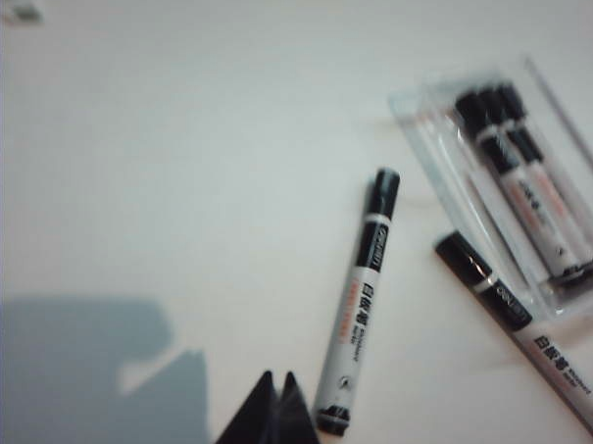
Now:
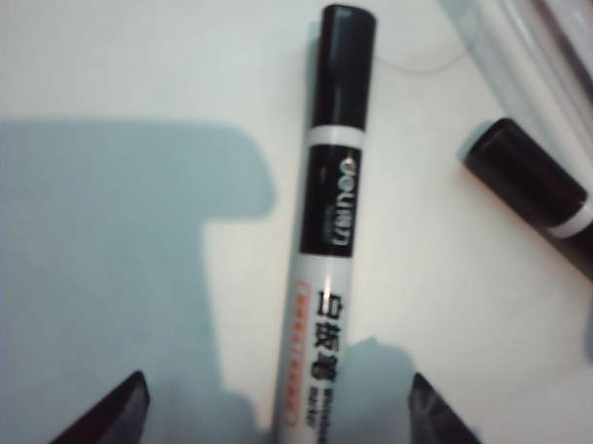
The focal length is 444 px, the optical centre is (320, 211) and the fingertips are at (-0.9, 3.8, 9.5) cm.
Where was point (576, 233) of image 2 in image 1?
[486, 289]
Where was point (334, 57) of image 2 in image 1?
[382, 187]
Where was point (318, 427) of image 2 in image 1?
[355, 345]
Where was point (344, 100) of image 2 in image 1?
[385, 205]
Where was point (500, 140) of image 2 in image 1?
[452, 239]
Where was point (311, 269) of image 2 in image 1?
[360, 273]
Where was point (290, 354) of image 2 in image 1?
[345, 310]
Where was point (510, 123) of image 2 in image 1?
[457, 232]
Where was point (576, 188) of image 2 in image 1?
[487, 266]
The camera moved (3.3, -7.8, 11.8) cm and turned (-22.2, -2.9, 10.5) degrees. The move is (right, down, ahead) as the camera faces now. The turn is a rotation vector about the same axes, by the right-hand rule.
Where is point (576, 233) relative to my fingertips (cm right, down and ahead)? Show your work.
In image 1: (486, 289)
Lens distortion: small
With the camera's turn undone = (486, 289) rotated by (22.2, 2.9, -10.5) degrees = (512, 80)
Parallax in y = 80 − 233 = -153 px
Pixels from centre = 80 − 211 = -131 px
Depth = (focal length × move down − pixels from centre × move ahead) / parallax = (444 × (-7.8) − (-131) × 11.8) / (-153) = (-3463.2 − (-1545.8)) / (-153) = -1917.4 / (-153) = 12.5 cm
Right of the camera = (x − centre x) × depth / focal length = (576 − 320) × 12.5 / 444 = 7.2 cm
Down from the camera = (y − centre y) × depth / focal length = (233 − 211) × 12.5 / 444 = 0.6 cm
Offset = (right, down, depth) − fingertips = (7.2, 0.6, 12.5) − (-0.9, 3.8, 9.5) = (8.1, -3.2, 3.0) cm
Would the fingertips close on that exact spot? no
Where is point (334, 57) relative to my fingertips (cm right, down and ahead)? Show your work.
In image 1: (382, 187)
Lens distortion: small
With the camera's turn undone = (382, 187) rotated by (22.2, 2.9, -10.5) degrees = (390, -14)
Parallax in y = -14 − 57 = -71 px
Pixels from centre = -14 − 211 = -225 px
Depth = (focal length × move down − pixels from centre × move ahead) / parallax = (444 × (-7.8) − (-225) × 11.8) / (-71) = (-3463.2 − (-2655)) / (-71) = -808.2 / (-71) = 11.4 cm
Right of the camera = (x − centre x) × depth / focal length = (334 − 320) × 11.4 / 444 = 0.4 cm
Down from the camera = (y − centre y) × depth / focal length = (57 − 211) × 11.4 / 444 = -4.0 cm
Offset = (right, down, depth) − fingertips = (0.4, -4.0, 11.4) − (-0.9, 3.8, 9.5) = (1.3, -7.8, 1.9) cm
Would the fingertips close on that exact spot? no
